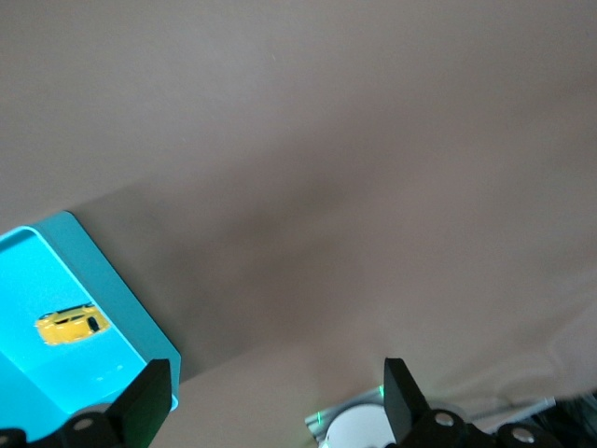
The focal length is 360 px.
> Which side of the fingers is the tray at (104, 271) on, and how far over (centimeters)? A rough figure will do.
It's 27 centimeters left.
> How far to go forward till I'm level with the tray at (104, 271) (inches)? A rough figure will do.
14 inches from the fingertips.
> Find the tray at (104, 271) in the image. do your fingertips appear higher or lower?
In the image, the fingertips appear lower than the tray at (104, 271).
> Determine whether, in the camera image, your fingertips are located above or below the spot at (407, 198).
The fingertips appear below the spot at (407, 198) in the camera image.
